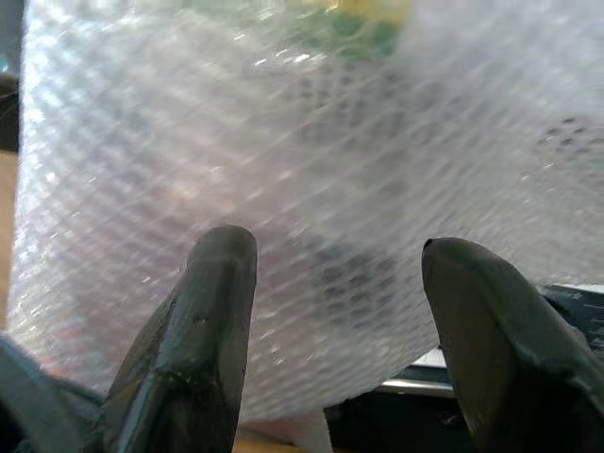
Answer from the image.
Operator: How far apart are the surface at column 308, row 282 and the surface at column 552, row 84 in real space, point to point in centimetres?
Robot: ~10.8 cm.
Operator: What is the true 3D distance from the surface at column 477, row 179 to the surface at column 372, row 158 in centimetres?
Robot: ~5.1 cm.
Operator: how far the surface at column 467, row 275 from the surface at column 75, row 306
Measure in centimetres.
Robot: ~14.3 cm.
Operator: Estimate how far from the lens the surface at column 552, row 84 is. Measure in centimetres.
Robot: ~13.0 cm.
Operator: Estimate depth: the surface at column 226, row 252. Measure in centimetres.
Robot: ~7.7 cm.
